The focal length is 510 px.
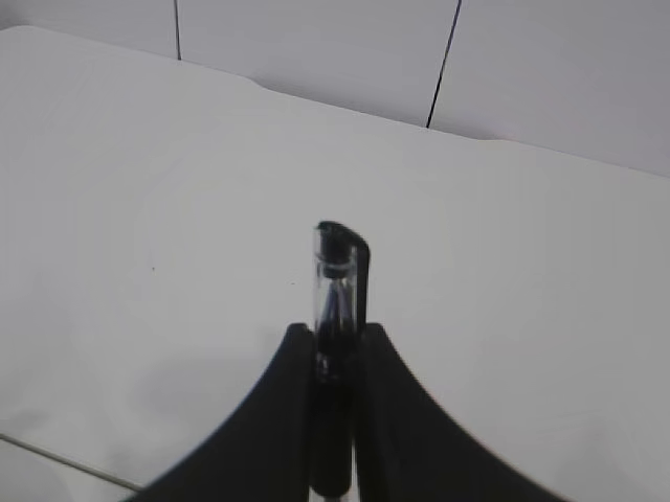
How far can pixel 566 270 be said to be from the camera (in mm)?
504

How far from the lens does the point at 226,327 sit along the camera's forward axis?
39.5cm

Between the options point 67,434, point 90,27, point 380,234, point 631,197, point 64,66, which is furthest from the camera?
point 90,27

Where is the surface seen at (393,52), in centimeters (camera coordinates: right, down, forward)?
(7.6, -24.0, 69.5)

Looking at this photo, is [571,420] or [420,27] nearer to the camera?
[571,420]

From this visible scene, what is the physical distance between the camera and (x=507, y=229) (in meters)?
0.547

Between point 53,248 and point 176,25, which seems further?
point 176,25

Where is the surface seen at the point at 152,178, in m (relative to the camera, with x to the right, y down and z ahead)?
(-0.194, -0.055, 0.541)

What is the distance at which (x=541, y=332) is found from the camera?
43.4 centimetres

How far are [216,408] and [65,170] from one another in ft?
1.077

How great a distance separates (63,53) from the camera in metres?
0.764

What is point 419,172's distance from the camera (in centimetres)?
62.3

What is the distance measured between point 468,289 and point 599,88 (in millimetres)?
360

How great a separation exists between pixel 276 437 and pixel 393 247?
1.412 feet

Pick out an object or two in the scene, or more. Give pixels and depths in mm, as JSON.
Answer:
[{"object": "black pen", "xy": [341, 282], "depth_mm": 107}]

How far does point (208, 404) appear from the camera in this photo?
1.125ft

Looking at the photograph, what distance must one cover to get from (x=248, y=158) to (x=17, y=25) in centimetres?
54.9

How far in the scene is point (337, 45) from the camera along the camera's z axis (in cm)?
71.2
